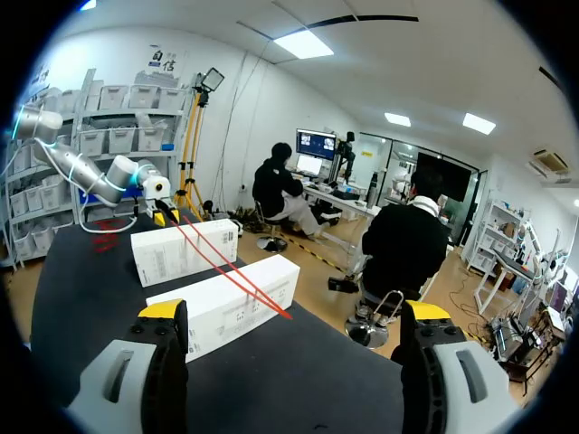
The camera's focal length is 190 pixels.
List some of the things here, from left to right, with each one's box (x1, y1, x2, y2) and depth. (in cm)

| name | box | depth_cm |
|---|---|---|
| white cardboard box | [131, 220, 238, 287] | 34.2 |
| white plastic bin | [138, 127, 165, 151] | 123.4 |
| white cardboard box | [147, 255, 299, 363] | 23.5 |
| white plastic bin | [158, 88, 185, 111] | 127.5 |
| metal swivel stool | [255, 201, 288, 252] | 210.2 |
| computer monitor | [297, 129, 336, 160] | 234.8 |
| computer monitor | [297, 155, 322, 175] | 261.6 |
| white desk | [304, 187, 381, 275] | 169.4 |
| metal swivel stool | [345, 285, 404, 349] | 119.1 |

